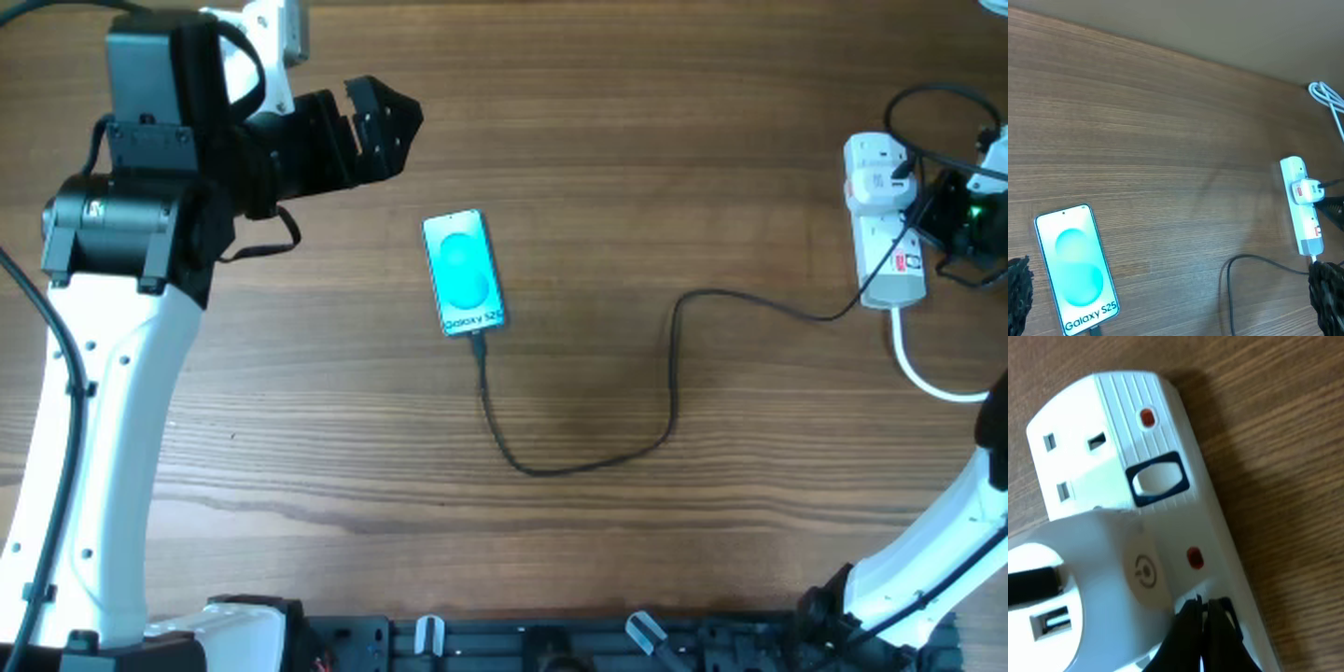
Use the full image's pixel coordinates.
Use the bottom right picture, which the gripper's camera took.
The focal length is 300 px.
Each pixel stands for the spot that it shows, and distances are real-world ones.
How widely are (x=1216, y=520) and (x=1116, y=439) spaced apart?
0.047 meters

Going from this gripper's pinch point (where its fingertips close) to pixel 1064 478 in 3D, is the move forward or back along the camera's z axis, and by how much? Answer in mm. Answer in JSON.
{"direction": "forward", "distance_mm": 32}

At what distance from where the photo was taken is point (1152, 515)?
0.107 m

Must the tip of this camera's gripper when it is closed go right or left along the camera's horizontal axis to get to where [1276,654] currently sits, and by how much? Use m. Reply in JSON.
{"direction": "right", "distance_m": 0.029}

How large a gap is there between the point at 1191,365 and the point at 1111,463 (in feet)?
0.180

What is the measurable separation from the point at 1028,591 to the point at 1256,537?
77mm

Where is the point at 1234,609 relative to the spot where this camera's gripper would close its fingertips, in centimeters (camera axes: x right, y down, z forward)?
(1.1, 0.1, 0.6)

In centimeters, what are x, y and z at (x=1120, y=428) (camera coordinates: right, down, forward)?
(-2.0, -2.8, 11.5)

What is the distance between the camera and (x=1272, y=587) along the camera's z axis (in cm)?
11.0

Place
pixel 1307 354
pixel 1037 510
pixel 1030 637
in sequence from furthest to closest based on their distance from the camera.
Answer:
pixel 1037 510, pixel 1307 354, pixel 1030 637

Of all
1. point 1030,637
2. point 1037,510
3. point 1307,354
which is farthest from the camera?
point 1037,510

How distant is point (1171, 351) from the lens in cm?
13.2

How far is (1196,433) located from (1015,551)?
0.257ft

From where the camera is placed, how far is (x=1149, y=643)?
0.265 ft

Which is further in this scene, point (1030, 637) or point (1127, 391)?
point (1127, 391)

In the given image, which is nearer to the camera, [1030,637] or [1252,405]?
[1030,637]

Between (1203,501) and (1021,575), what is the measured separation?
5.9 centimetres

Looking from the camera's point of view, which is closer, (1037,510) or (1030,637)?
(1030,637)

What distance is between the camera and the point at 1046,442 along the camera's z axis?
0.132 m

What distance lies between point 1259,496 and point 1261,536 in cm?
1.5

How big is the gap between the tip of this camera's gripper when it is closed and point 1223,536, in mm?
28

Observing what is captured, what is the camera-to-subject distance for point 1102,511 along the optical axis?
0.088 m

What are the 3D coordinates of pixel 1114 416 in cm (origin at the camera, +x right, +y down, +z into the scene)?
(-2.3, -3.3, 11.6)

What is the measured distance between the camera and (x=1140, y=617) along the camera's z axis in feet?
0.259

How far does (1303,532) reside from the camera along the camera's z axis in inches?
4.14

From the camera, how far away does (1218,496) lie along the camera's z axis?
4.76 inches

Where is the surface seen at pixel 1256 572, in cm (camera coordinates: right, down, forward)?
(3.1, 2.6, 11.3)
